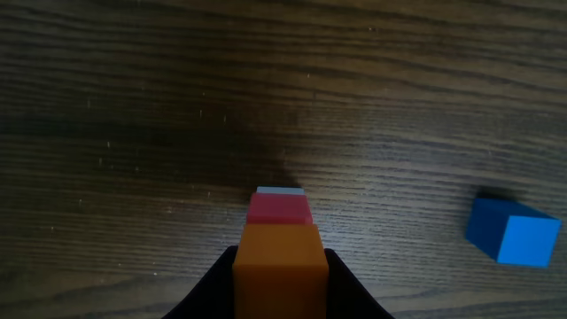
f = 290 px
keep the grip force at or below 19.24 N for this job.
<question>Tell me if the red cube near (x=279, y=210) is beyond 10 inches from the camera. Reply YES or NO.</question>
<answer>NO</answer>
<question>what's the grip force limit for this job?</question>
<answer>the grip force limit is 19.24 N.</answer>
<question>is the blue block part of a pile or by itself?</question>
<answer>by itself on the surface</answer>
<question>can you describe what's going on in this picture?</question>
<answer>a dark gripper at the bottom edge has an orange block between its fingers, with a pinkish-red block and a pale greyish edge just beyond it, seemingly in a stack. a blue block sits off to the right on its own. everything is on a dark wooden surface with visible grain.</answer>
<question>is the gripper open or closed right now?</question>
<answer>it looks closed around the orange block.</answer>
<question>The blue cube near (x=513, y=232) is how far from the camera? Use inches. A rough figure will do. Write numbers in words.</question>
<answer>Six inches</answer>
